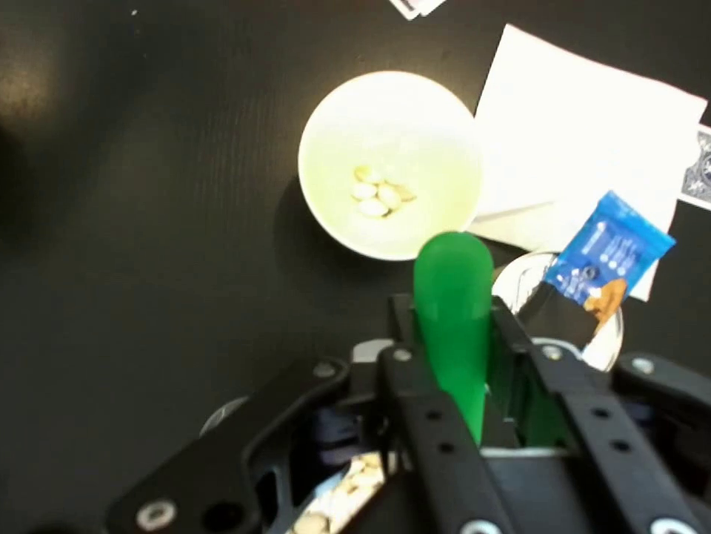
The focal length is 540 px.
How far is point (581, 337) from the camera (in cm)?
31.0
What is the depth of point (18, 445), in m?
0.342
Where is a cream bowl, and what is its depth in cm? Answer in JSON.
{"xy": [391, 127], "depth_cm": 35.7}
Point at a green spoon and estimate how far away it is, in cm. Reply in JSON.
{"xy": [453, 274], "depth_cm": 14.7}
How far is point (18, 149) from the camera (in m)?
0.366
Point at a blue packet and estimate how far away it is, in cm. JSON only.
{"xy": [611, 248], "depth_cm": 31.9}
